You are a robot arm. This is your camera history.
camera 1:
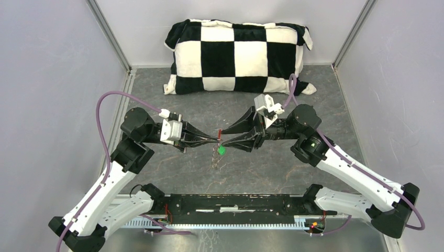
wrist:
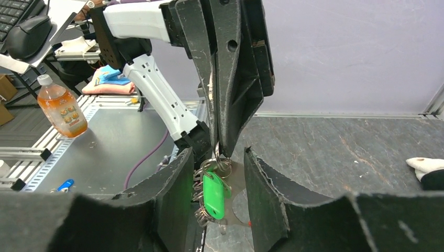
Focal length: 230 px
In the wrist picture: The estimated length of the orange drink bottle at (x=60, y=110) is 200 mm.
